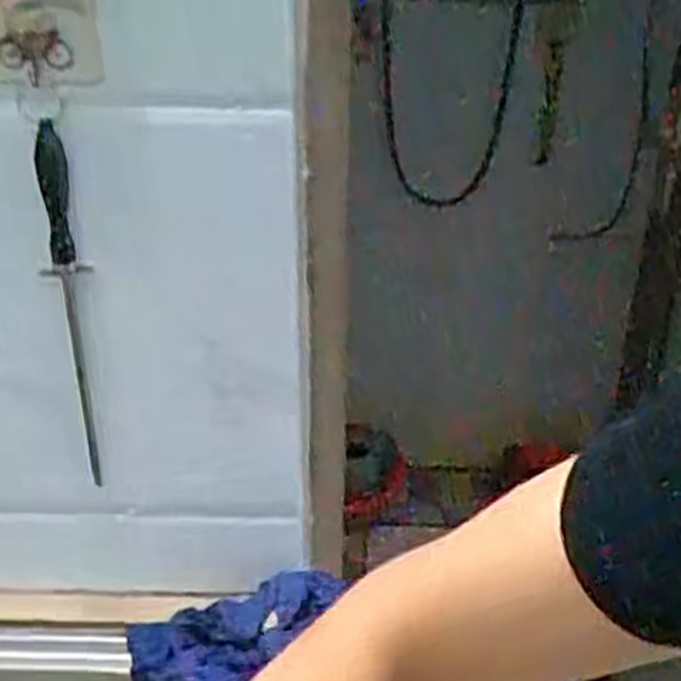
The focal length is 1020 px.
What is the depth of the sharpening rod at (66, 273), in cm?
68.1
